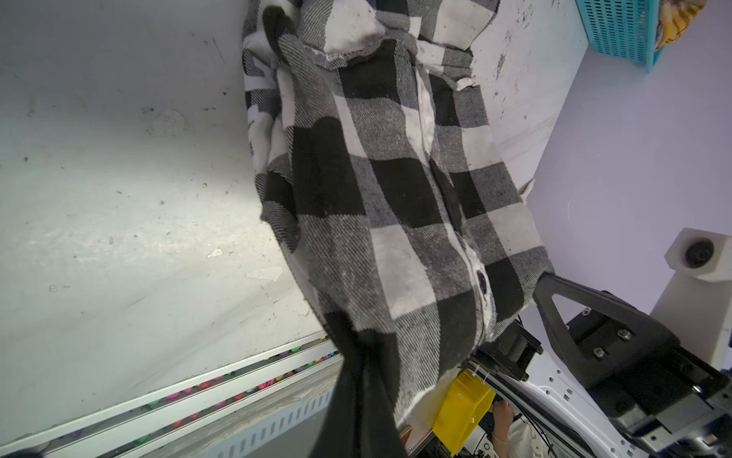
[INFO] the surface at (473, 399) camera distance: 76 centimeters
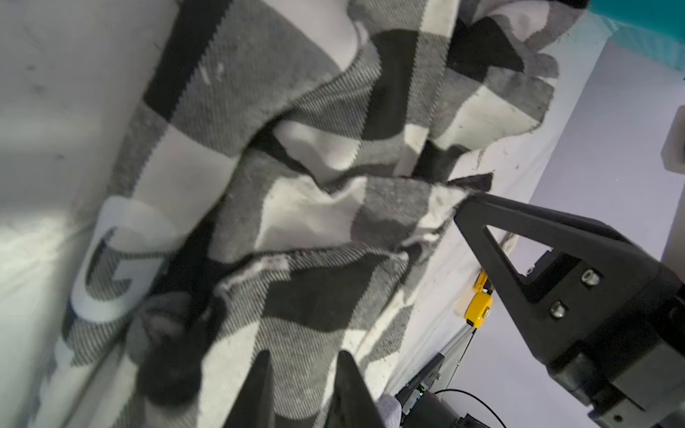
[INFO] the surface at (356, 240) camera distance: 14 centimeters
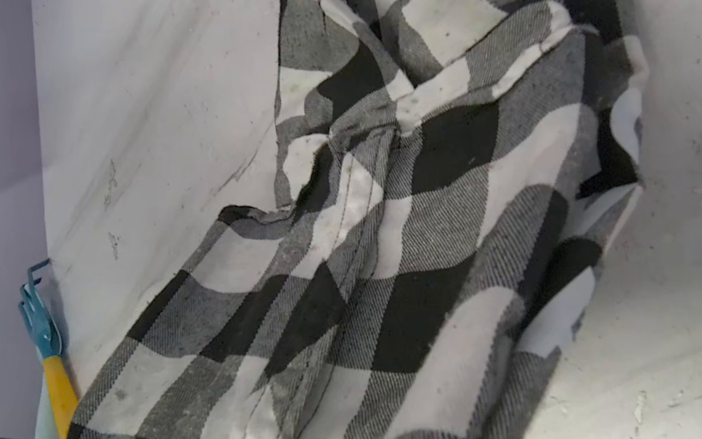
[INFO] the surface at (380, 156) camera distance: 23 centimeters
